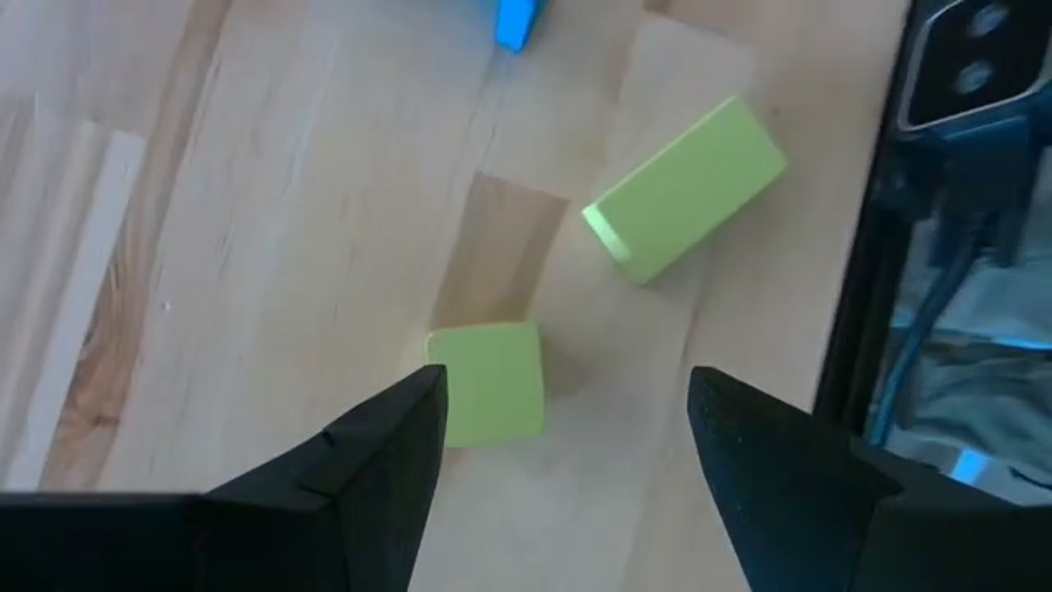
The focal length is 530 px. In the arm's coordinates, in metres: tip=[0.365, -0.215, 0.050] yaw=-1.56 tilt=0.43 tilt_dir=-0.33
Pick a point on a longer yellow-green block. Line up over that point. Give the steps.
Longer yellow-green block: pixel (686, 189)
Spot straight below the gripper: (548, 378)
Offset right in the picture ≈ 0.043 m
Offset up in the picture ≈ 0.055 m
Picture right, in the arm's axes = (cos(yaw), sin(yaw)) = (cos(-1.56), sin(-1.56)) = (0.011, -1.000)
Picture up, in the arm's axes = (-sin(yaw), cos(yaw)) = (1.000, 0.011)
Move = offset right × picture right + offset up × picture up = 0.043 × (0.011, -1.000) + 0.055 × (1.000, 0.011) = (0.055, -0.042) m
Goal = tip + move = (0.365, -0.215) + (0.055, -0.042) = (0.420, -0.257) m
Distance to move = √(0.055² + (-0.042)²) = 0.069 m
Already lined up (within 0.02 m)? 0.069 ≥ 0.02, so no
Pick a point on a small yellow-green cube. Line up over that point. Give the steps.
Small yellow-green cube: pixel (489, 382)
Spot straight below the gripper: (548, 378)
Offset right in the picture ≈ -0.016 m
Offset up in the picture ≈ -0.001 m
Picture right, in the arm's axes = (cos(yaw), sin(yaw)) = (cos(-1.56), sin(-1.56)) = (0.011, -1.000)
Picture up, in the arm's axes = (-sin(yaw), cos(yaw)) = (1.000, 0.011)
Move = offset right × picture right + offset up × picture up = -0.016 × (0.011, -1.000) + (-0.001) × (1.000, 0.011) = (-0.001, 0.016) m
Goal = tip + move = (0.365, -0.215) + (-0.001, 0.016) = (0.364, -0.199) m
Distance to move = √((-0.001)² + 0.016²) = 0.016 m
Already lined up (within 0.02 m)? 0.016 < 0.02, so yes
